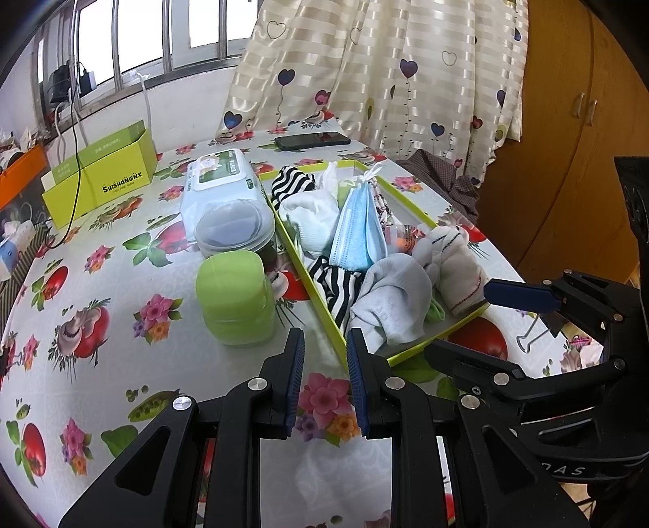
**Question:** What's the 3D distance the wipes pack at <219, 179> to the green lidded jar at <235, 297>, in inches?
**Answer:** 6.5 in

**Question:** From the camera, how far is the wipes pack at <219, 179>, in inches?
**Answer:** 9.7 in

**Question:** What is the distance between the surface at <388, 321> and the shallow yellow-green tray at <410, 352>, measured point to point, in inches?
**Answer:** 1.4 in

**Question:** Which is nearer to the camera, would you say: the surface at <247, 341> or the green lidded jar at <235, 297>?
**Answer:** the green lidded jar at <235, 297>

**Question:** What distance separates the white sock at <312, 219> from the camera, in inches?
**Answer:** 8.8 in

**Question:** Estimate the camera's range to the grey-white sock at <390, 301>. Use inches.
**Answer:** 6.2 in

